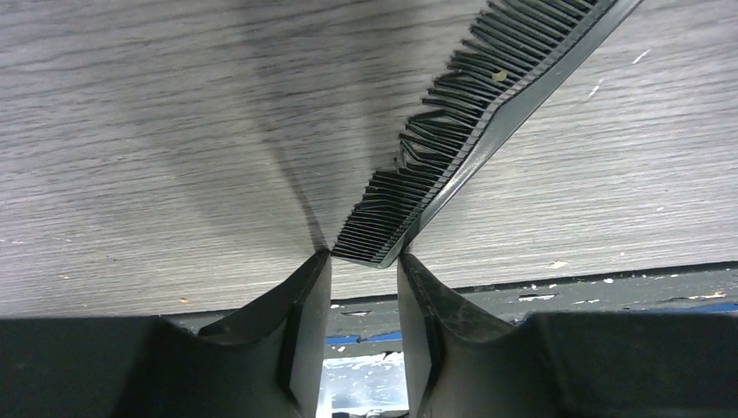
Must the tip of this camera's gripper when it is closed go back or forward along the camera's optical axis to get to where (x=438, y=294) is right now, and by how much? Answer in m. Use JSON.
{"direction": "back", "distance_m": 0.055}

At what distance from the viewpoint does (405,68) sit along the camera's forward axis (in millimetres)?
78

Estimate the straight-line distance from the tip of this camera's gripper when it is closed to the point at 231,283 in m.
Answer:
0.06

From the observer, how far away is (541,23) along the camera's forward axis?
6.9 centimetres

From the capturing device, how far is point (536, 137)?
97 millimetres

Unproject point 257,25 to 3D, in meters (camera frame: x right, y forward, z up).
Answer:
(-0.020, 0.068, 0.034)

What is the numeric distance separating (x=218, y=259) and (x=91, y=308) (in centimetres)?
9.4

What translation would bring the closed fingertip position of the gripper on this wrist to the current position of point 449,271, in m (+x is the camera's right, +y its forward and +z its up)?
(0.039, 0.017, -0.009)

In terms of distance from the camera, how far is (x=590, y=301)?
8.33 inches

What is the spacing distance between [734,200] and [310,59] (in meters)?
0.15

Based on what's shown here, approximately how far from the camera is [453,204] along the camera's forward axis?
0.398 feet

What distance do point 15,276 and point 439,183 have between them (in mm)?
174

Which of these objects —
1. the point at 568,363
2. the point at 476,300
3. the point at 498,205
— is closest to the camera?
the point at 568,363

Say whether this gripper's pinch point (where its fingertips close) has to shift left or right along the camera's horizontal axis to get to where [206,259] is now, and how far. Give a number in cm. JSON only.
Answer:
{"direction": "left", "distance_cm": 6.1}

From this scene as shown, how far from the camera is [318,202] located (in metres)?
0.12

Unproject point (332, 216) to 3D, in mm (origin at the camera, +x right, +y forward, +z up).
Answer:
(-12, 124, -2)

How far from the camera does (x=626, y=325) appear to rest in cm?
3.4

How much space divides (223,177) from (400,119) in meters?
0.05

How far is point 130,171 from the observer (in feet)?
0.33

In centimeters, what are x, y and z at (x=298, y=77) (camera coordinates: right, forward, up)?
(-1.5, 7.8, 2.8)

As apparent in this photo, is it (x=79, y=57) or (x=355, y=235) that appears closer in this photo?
(x=79, y=57)

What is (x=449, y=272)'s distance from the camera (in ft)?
0.55

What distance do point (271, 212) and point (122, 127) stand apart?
47 millimetres

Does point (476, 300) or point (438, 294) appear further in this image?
point (476, 300)

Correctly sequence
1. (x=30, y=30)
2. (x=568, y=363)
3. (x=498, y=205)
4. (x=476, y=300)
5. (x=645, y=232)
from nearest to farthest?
(x=568, y=363) → (x=30, y=30) → (x=498, y=205) → (x=645, y=232) → (x=476, y=300)

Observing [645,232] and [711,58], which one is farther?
[645,232]
